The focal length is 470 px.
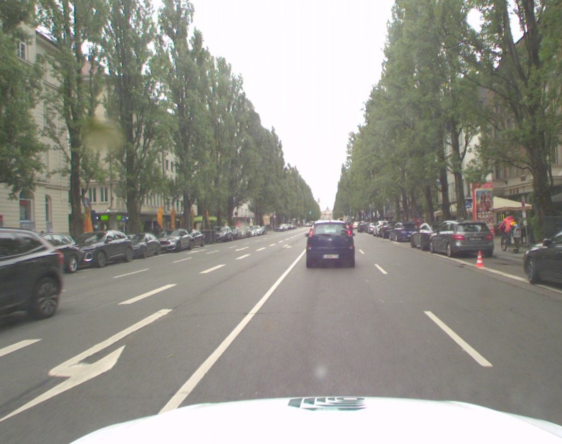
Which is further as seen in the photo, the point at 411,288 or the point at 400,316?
the point at 411,288

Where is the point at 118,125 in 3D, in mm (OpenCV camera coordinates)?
(-12698, -7554, 38155)

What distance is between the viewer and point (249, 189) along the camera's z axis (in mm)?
77095

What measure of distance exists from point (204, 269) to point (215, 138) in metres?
54.6

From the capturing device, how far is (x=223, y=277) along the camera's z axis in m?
14.0

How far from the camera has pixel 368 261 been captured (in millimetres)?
17788

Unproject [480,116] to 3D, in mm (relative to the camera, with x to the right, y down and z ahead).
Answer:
(10755, -5558, 24206)

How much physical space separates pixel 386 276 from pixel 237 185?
211 ft

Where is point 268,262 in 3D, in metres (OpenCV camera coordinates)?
(-0.43, 1.57, 18.48)

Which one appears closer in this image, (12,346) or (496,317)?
(12,346)

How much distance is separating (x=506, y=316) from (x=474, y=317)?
565mm

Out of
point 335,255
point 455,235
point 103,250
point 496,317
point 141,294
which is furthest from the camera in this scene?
point 103,250

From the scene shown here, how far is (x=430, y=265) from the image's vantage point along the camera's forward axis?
50.8ft

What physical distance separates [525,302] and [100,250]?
1826 centimetres

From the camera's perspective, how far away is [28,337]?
712 cm

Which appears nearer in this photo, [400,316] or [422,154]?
[400,316]

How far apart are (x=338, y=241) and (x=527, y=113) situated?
41.4 ft

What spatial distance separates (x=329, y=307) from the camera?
27.5ft

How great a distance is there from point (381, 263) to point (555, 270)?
7.80 m

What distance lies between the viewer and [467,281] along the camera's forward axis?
11.3m

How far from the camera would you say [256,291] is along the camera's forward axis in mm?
10589

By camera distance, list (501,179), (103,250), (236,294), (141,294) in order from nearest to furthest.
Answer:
(236,294) → (141,294) → (103,250) → (501,179)

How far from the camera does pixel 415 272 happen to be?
1378cm
